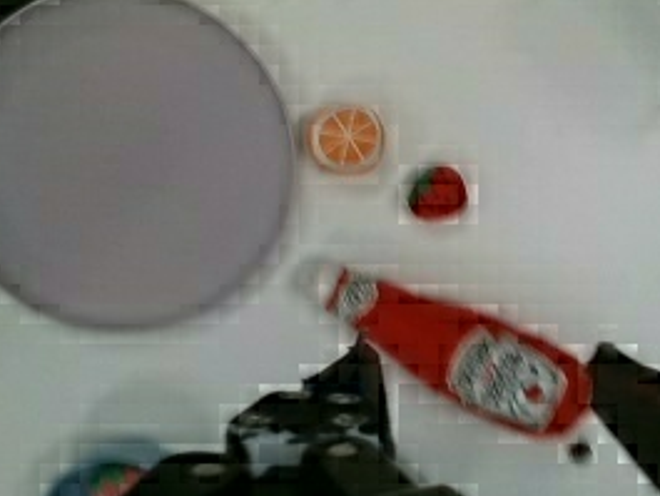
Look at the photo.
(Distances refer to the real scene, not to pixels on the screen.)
The vector from pixel <93, 31> to pixel <155, 380> has a length of 10.1 in.
Pixel <536, 173> and pixel <11, 205> sit about 15.1 in from each other.
Pixel <128, 53> lies at a distance from pixel <180, 347> of about 8.5 in.
Relative to the camera, pixel <536, 173> sits at a depth of 22.6 in.
The image puts pixel <93, 31> at a depth of 21.8 in.
In camera coordinates, pixel <11, 205> has a depth of 21.8 in.
The z-distance from the camera to pixel <155, 380> is 22.3 in.
